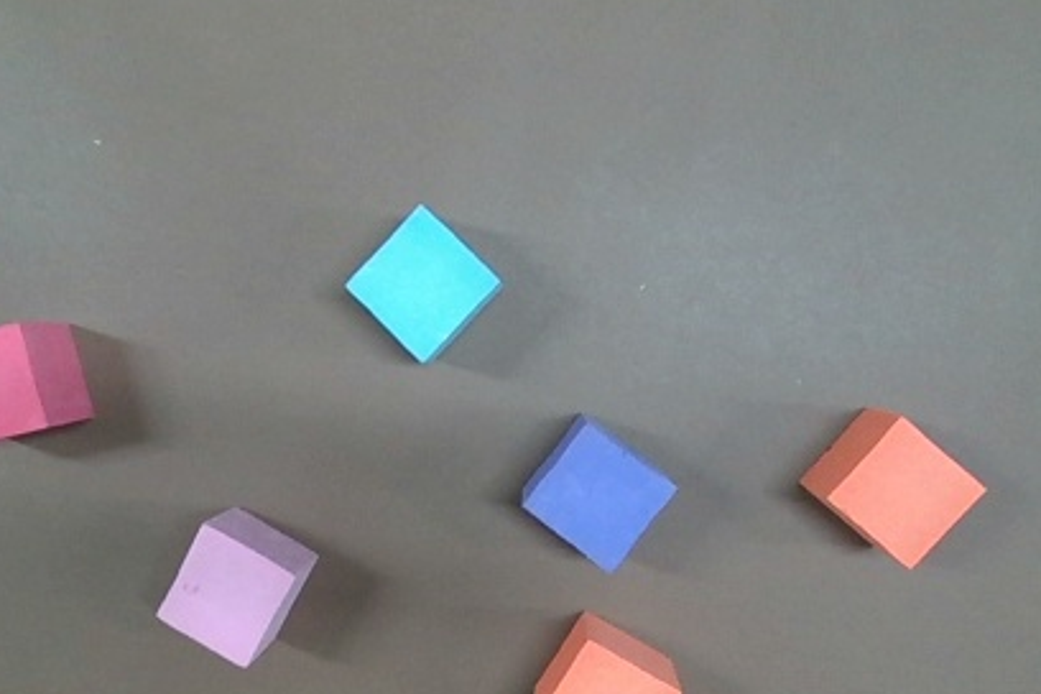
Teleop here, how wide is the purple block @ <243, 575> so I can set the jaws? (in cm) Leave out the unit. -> 6.3
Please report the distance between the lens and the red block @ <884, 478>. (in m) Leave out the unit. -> 0.521
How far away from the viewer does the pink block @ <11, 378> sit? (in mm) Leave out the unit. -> 540
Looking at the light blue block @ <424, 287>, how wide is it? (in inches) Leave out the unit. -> 2.4
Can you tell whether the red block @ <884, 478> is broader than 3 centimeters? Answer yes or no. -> yes
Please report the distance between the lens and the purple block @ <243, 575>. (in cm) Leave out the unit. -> 54.9
